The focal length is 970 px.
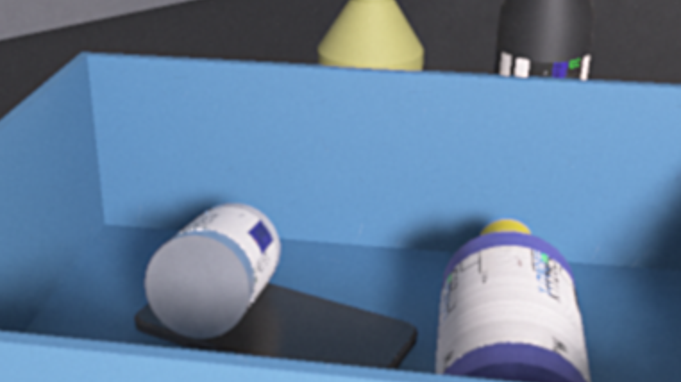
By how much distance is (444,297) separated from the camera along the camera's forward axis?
0.49 m

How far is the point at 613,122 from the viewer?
0.56 metres

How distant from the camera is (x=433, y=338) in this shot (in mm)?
529

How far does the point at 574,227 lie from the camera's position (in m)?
0.60

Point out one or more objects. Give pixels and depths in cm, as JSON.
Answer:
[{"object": "bottle", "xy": [213, 270], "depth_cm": 46.5}]

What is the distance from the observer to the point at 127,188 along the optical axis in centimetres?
62.6
